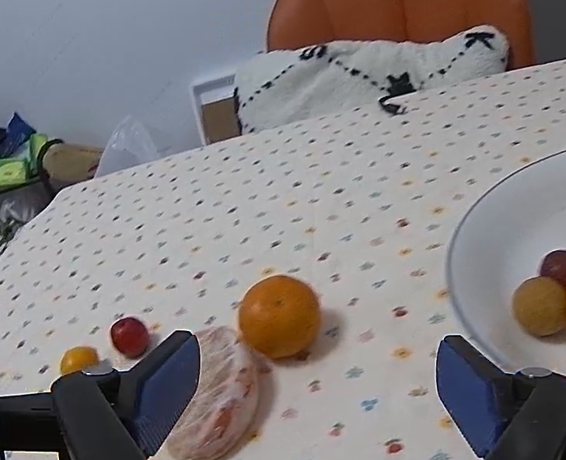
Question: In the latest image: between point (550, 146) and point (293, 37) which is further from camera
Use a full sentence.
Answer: When point (550, 146) and point (293, 37) are compared by camera distance, the farther is point (293, 37).

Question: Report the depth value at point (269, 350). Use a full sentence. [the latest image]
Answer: The camera sees point (269, 350) at a depth of 29.0 cm.

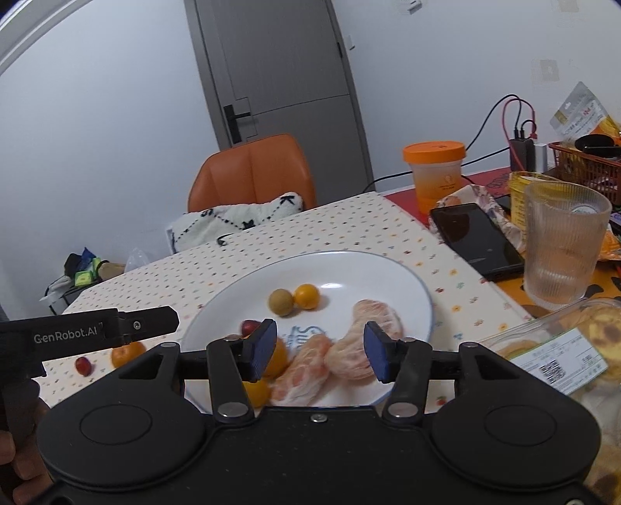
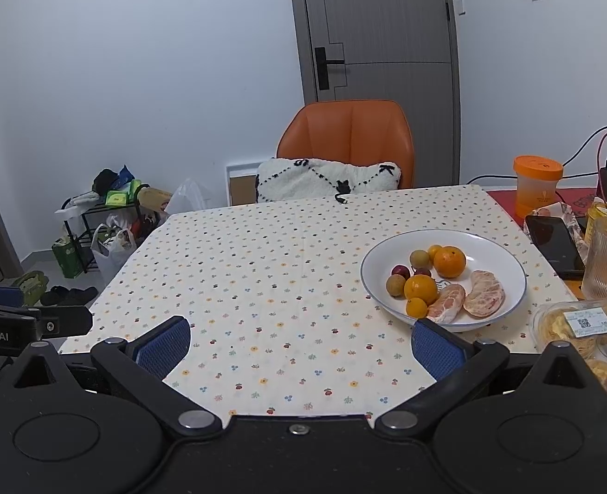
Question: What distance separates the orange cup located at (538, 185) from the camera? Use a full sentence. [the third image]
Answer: Measured from the camera, the orange cup located at (538, 185) is 51.9 cm away.

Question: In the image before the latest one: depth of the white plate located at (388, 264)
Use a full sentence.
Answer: The white plate located at (388, 264) is at a depth of 26.4 cm.

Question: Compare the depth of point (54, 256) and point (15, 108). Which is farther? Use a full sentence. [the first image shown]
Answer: Out of point (54, 256) and point (15, 108), the one further from the camera is point (15, 108).

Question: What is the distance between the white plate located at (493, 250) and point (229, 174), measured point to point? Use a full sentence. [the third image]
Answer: The Euclidean distance from the white plate located at (493, 250) to point (229, 174) measures 171.5 cm.

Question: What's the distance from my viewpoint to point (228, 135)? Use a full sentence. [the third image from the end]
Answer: The camera sees point (228, 135) at a depth of 180.6 cm.

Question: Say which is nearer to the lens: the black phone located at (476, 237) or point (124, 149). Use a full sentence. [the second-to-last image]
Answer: When the black phone located at (476, 237) and point (124, 149) are compared by distance to the camera, the closer is the black phone located at (476, 237).

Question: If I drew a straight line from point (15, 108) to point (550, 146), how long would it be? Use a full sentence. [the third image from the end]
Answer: The Euclidean distance from point (15, 108) to point (550, 146) measures 196.8 cm.

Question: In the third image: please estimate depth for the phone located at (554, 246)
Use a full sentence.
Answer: The phone located at (554, 246) lies at roughly 44.3 cm from the camera.

